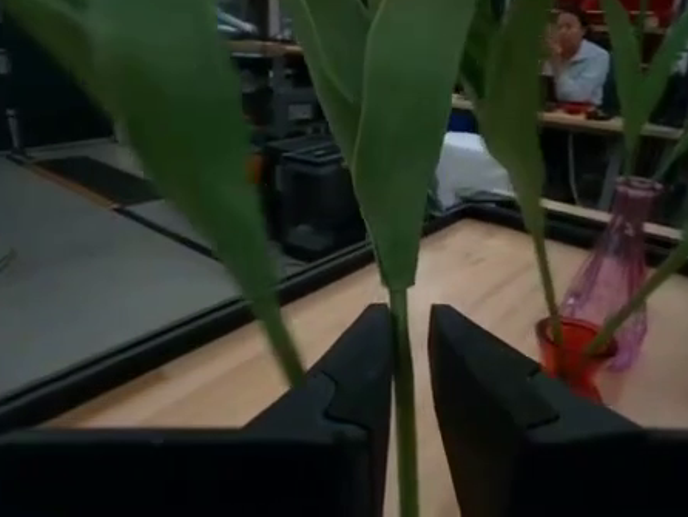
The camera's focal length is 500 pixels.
> Work out where to send the fingers, relative to themselves, to reach the broad leaf at [421, 20]. In cm, please. Positive means left and up and forward.
-0.1, 6.3, 1.5
> What forward distance along the gripper's axis separates the fingertips from the pink-purple vase? In cm, please.
26.2
> Do we move right or left to line up with the pink-purple vase?
right
